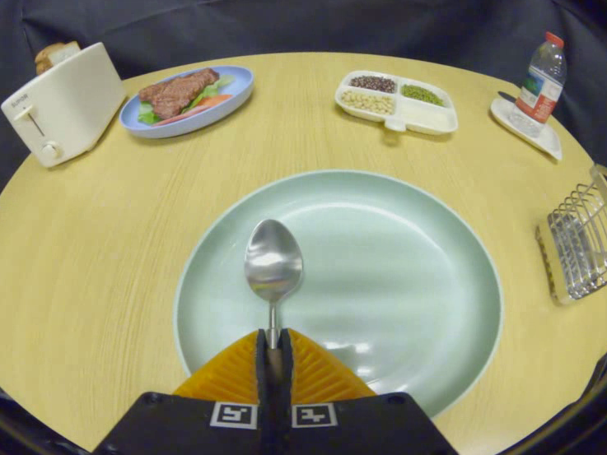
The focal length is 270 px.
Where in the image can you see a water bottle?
(543, 85)

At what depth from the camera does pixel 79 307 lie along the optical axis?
149 millimetres

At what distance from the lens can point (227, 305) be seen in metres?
0.15

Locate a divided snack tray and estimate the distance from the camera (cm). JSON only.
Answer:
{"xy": [397, 103], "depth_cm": 28.4}

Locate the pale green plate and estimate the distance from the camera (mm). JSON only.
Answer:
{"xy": [408, 279], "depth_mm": 167}

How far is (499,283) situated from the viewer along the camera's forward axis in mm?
136

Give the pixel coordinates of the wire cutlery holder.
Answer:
(589, 238)

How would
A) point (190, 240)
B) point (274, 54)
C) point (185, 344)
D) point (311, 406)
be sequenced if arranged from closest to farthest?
point (311, 406)
point (185, 344)
point (190, 240)
point (274, 54)

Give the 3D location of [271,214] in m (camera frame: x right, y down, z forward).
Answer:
(-0.023, -0.011, 0.188)

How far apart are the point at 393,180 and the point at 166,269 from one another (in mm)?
186

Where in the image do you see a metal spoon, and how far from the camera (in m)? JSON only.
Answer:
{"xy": [273, 262], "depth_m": 0.164}

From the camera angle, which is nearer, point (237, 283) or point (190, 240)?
point (237, 283)

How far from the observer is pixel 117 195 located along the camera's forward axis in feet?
0.72

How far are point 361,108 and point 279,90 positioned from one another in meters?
0.13

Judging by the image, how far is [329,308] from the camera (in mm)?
157

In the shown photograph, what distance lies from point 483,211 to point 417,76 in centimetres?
36.5

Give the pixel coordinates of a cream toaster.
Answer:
(62, 110)

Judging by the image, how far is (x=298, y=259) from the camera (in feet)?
0.55

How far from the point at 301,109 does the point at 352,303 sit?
0.27m

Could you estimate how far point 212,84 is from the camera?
12.54 inches

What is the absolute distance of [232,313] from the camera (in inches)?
5.99

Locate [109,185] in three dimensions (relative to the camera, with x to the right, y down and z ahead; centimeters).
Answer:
(-20.8, -5.1, 22.7)

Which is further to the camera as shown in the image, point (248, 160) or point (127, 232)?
point (248, 160)
